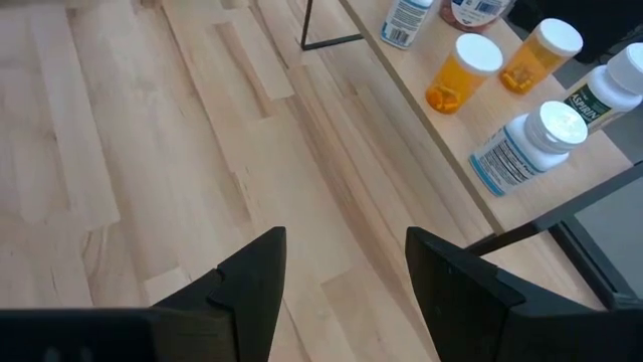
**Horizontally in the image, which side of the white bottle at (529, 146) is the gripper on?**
left

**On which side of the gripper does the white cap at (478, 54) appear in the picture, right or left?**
right

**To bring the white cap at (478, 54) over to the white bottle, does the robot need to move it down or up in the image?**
down

